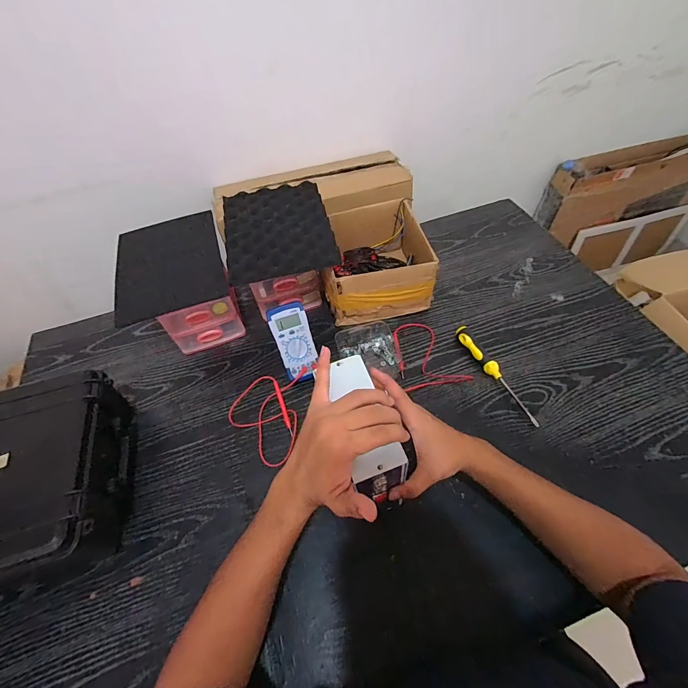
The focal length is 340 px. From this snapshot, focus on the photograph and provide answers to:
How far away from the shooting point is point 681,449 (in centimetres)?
53.8

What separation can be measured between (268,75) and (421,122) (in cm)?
57.1

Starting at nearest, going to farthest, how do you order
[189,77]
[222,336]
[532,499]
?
1. [532,499]
2. [222,336]
3. [189,77]

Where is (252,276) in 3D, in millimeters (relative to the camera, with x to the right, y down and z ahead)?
(-156, -115, 586)

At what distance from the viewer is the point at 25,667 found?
1.417ft

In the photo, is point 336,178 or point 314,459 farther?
point 336,178

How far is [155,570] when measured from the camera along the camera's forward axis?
0.490 metres

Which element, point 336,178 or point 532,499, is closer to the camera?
point 532,499

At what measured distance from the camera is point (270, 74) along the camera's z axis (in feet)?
3.982

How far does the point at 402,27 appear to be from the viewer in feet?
3.550

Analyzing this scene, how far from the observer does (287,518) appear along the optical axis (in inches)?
13.82

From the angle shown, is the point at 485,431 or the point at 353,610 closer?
the point at 353,610

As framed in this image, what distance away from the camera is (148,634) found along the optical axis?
0.454 m

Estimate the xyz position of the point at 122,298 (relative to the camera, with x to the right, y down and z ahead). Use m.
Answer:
(-0.377, -0.078, 0.588)

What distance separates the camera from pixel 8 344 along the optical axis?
4.461ft

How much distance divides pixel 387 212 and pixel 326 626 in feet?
2.382

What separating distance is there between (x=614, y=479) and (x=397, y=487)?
0.385 metres

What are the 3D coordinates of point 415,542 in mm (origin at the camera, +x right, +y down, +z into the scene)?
(100, 275, 478)

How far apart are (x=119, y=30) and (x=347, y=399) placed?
1.443 meters

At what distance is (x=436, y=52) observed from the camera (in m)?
1.125

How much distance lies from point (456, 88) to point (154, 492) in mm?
1461

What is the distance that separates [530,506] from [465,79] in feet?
4.391

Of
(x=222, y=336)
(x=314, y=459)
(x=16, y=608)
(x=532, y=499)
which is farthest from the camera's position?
(x=222, y=336)
